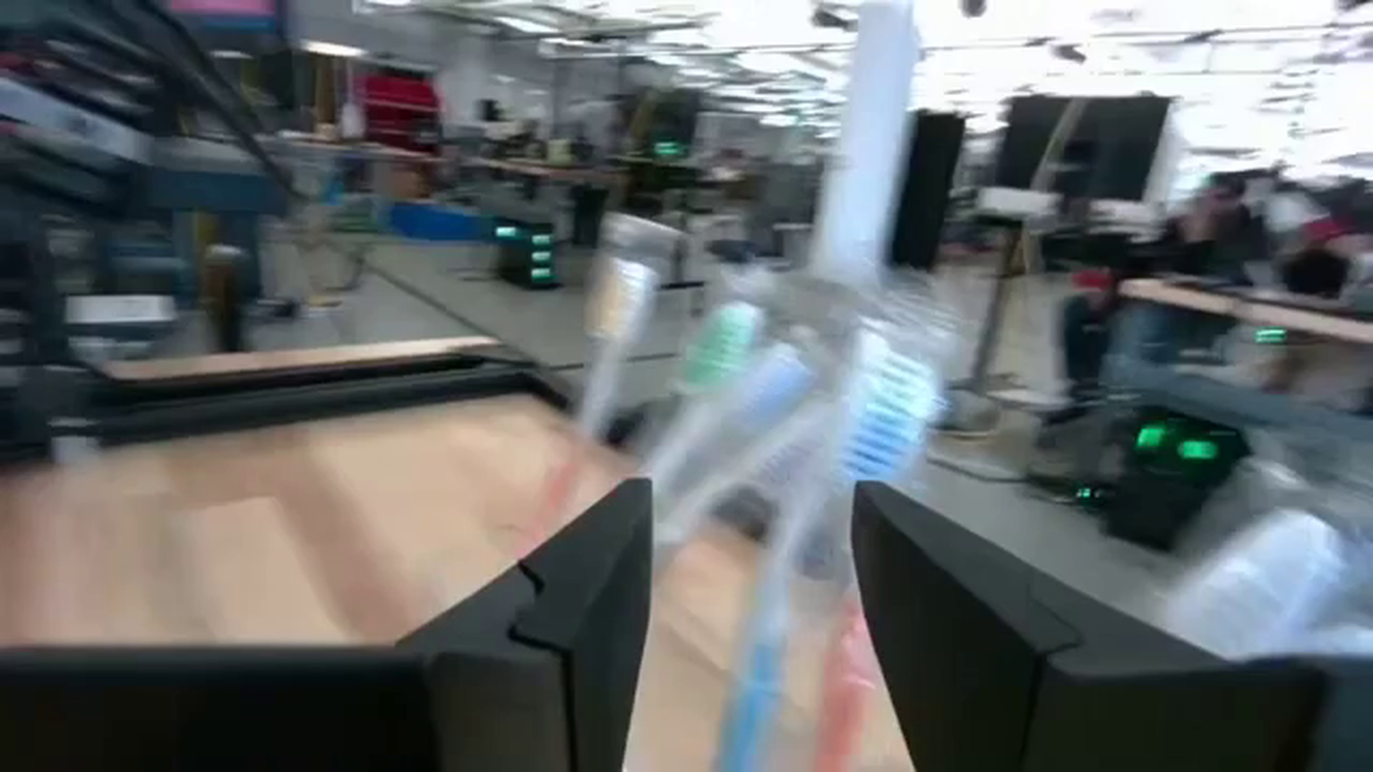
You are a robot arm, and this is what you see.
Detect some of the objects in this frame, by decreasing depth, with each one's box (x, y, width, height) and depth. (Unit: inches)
- blue bin: [388, 202, 105, 40]; 205.0 in
- black computer tower: [493, 217, 67, 73]; 194.2 in
- black monitor: [620, 88, 84, 73]; 194.1 in
- black monitor: [993, 94, 178, 108]; 118.9 in
- clear plastic packaged toothbrush: [528, 214, 152, 333]; 10.0 in

